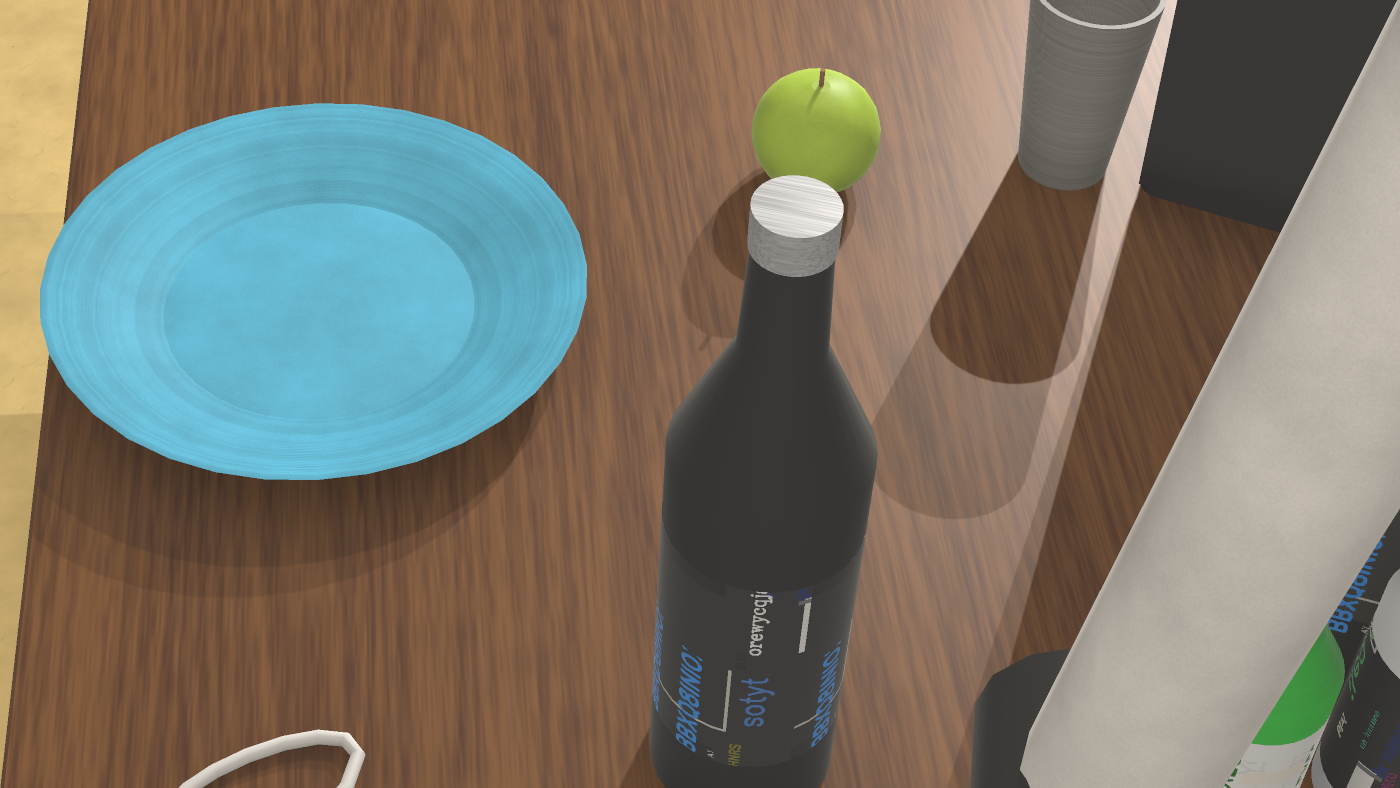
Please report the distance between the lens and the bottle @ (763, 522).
31 inches.
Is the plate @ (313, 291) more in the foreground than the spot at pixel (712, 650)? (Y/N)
N.
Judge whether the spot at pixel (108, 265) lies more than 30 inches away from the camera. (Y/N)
Y.
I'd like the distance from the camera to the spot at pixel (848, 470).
31 inches.
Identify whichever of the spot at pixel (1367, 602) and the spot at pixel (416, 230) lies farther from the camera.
The spot at pixel (416, 230).
